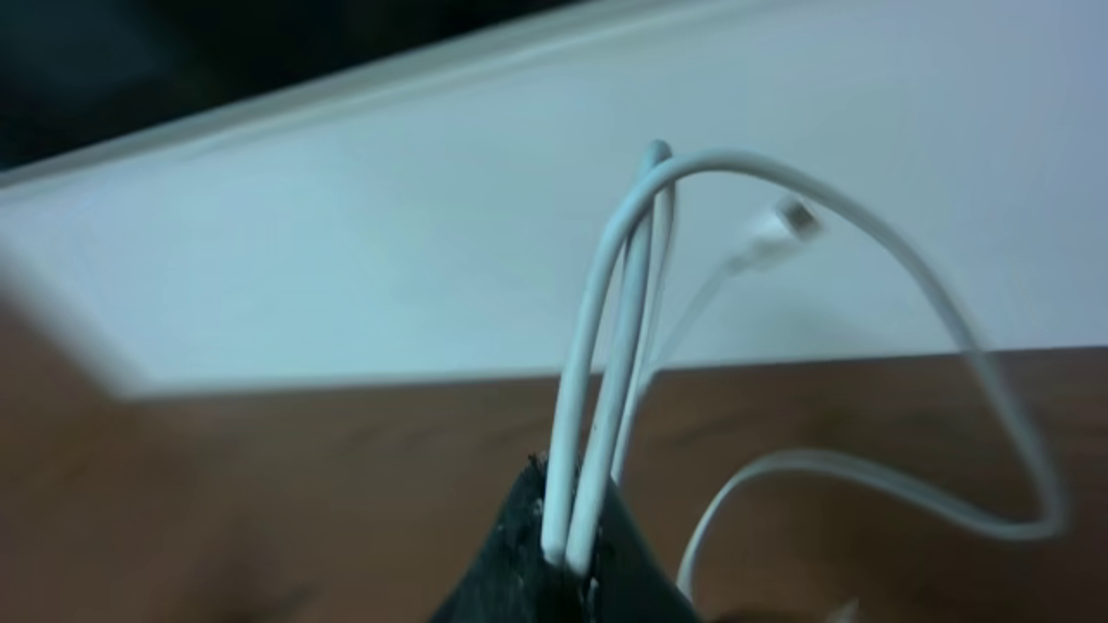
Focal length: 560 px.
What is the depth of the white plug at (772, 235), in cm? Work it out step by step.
Real size ≈ 8.4 cm
Endpoints: (732, 266), (808, 209)
Size in pixels = √((808 - 732)² + (266 - 209)²) = 95 px
Distance = focal length × real size / size in pixels = 560 × 8.4 / 95 = 49.5 cm
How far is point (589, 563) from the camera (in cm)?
6.7
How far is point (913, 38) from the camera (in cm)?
38.1
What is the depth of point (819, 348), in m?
0.58
